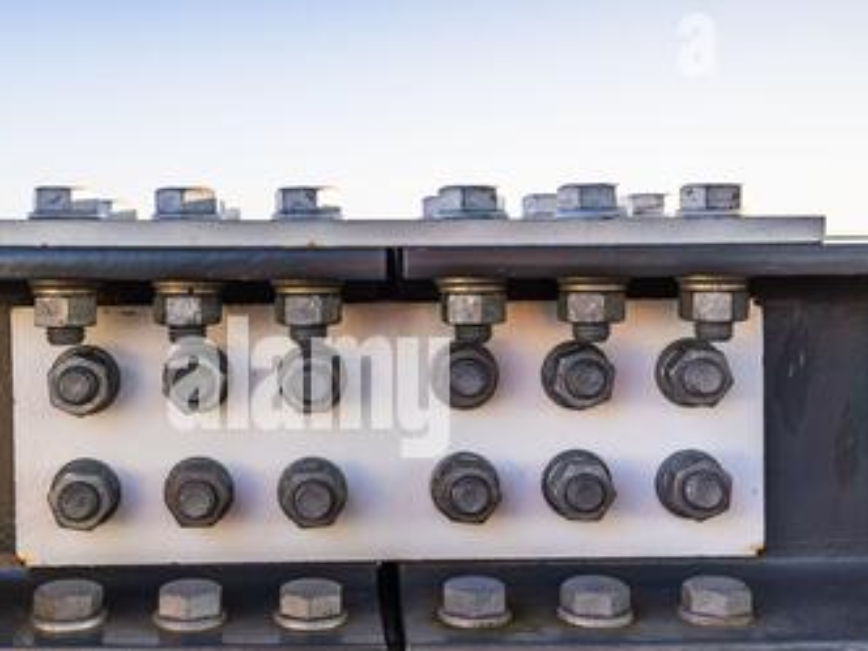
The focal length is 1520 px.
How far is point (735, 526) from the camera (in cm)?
83.2
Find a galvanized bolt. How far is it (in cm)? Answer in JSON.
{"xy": [594, 602], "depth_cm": 76.2}
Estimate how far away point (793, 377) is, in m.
0.834
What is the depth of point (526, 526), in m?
0.830
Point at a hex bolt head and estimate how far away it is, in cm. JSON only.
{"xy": [464, 202], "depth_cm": 80.5}
